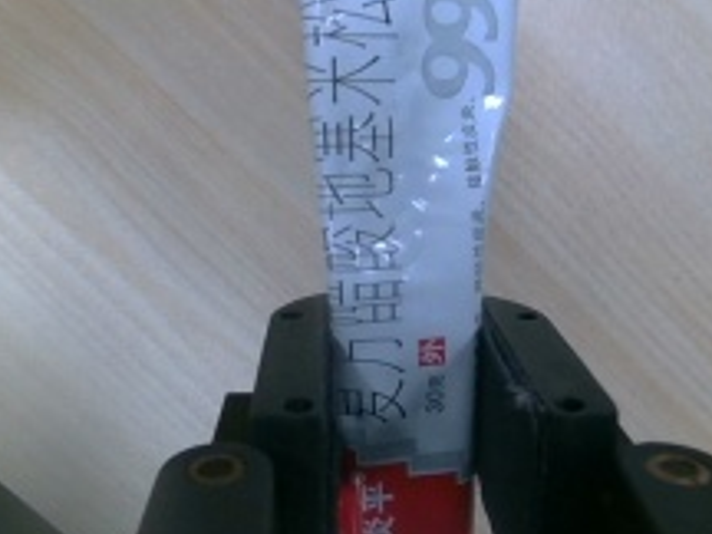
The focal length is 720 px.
Q1. Can you tell how far the tube at pixel (407,248) is from the camera?
A1. roughly 87 mm

Q2. Straight-line distance, the tube at pixel (407,248) to the surface at (407,107)?
A2. roughly 17 mm

Q3. Estimate the true distance between the surface at (489,136) and the surface at (90,225).
A3. roughly 109 mm

Q4. The surface at (489,136) or the surface at (90,225), which one's closer?
A4. the surface at (489,136)

Q5. How far away from the viewer does the surface at (542,393) sit?
A5. roughly 78 mm

